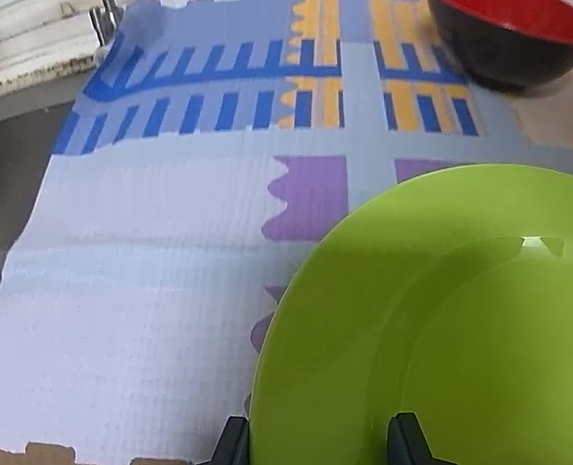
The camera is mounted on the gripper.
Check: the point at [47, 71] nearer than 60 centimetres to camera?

Yes.

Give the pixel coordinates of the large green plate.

[506, 366]

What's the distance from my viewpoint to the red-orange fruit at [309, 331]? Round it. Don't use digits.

No red-orange fruit visible.

